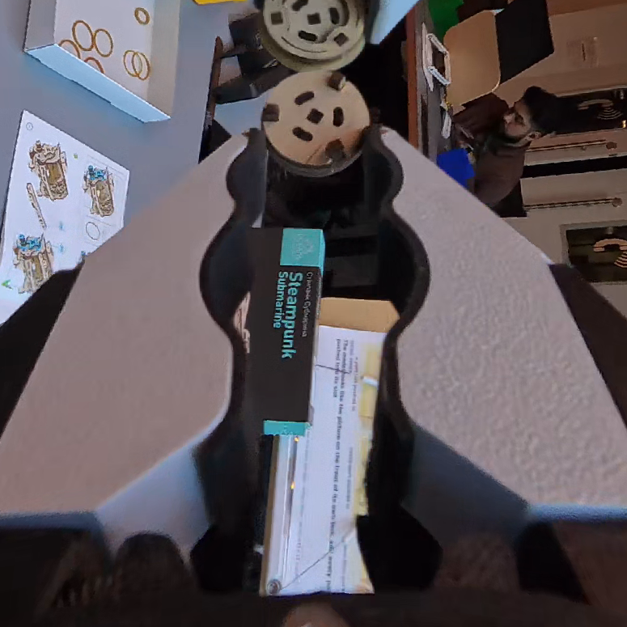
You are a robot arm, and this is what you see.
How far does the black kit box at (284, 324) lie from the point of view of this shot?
About 25.0 inches.
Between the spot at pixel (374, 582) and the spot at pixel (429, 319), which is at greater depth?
The farther one is the spot at pixel (374, 582).
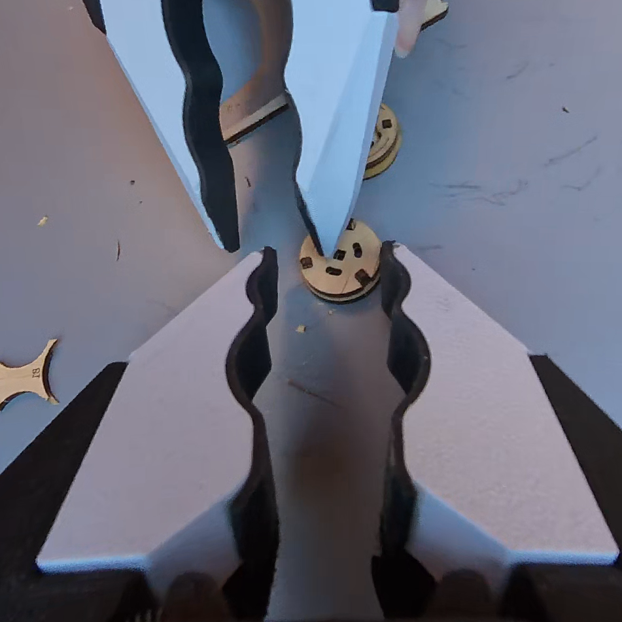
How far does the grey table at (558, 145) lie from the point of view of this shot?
About 6.1 inches.
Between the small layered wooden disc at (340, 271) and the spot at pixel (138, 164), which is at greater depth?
The farther one is the spot at pixel (138, 164).
